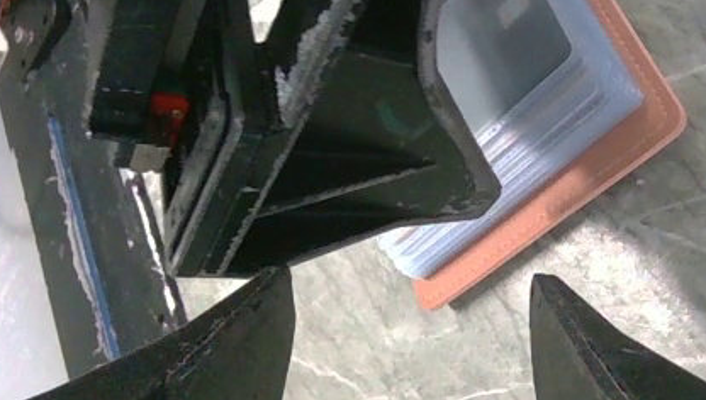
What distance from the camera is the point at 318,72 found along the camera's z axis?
0.111 m

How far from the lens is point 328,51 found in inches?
4.25

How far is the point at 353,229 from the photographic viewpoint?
0.572 ft

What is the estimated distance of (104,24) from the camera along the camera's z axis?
139mm

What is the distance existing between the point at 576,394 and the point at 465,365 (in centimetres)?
15.0

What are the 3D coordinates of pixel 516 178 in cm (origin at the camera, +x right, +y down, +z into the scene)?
(4.7, -0.6, 20.7)

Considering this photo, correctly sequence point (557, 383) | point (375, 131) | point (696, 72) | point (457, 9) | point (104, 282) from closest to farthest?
point (557, 383) → point (375, 131) → point (696, 72) → point (457, 9) → point (104, 282)

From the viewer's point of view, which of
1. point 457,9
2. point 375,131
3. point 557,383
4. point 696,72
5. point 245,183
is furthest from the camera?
point 457,9

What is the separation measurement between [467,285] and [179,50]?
11.9 cm

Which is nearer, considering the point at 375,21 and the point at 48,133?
the point at 375,21

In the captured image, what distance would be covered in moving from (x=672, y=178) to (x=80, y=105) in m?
0.370

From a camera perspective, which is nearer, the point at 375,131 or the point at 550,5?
the point at 375,131

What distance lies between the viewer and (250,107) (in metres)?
0.121

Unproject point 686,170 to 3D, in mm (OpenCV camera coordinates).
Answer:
(89, -8, 187)

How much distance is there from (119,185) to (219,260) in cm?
29.3

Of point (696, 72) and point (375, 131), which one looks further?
point (696, 72)

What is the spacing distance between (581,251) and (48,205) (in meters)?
0.373

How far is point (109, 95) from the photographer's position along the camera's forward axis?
0.474 feet

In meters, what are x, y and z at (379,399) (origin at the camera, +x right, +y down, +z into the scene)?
(0.010, 0.072, 0.267)

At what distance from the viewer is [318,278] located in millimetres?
295

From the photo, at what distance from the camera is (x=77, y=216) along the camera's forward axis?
45.3 cm

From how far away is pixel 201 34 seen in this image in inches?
5.76

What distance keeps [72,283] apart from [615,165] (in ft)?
1.155
